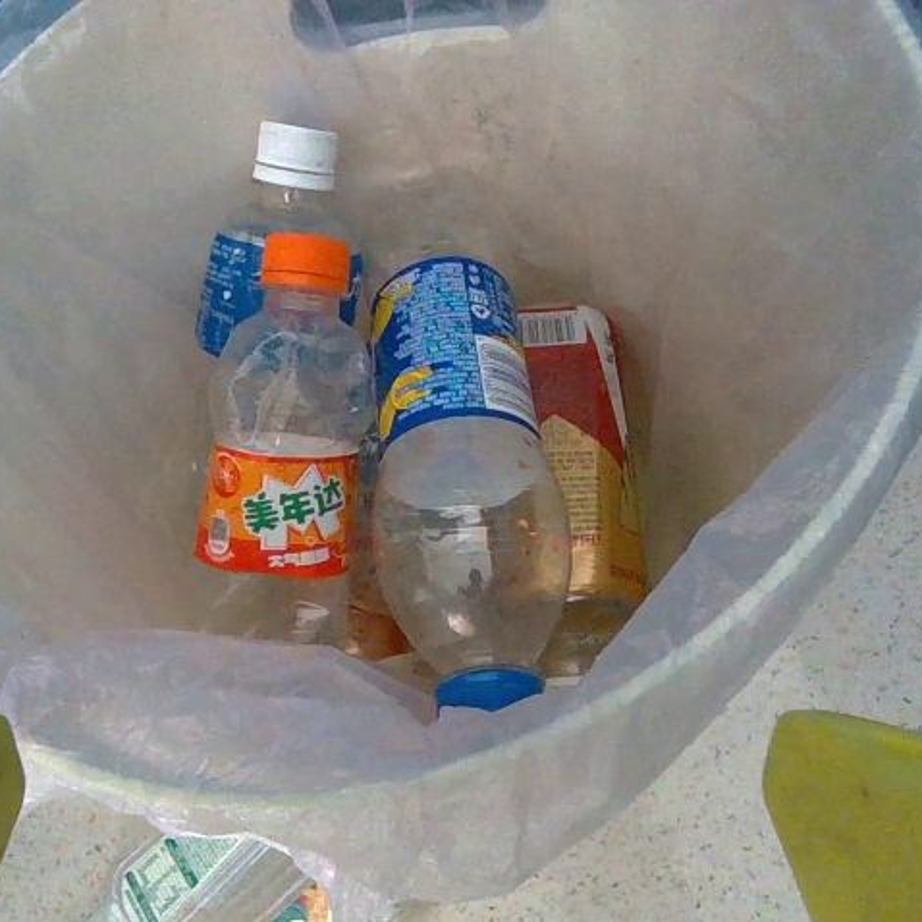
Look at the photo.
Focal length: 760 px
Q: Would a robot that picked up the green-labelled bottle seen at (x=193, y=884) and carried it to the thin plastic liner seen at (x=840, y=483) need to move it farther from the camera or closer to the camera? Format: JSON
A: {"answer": "closer"}
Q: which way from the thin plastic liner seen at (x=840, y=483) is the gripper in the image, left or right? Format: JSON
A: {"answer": "left"}
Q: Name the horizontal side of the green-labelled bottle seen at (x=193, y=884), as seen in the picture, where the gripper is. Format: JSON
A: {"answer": "right"}
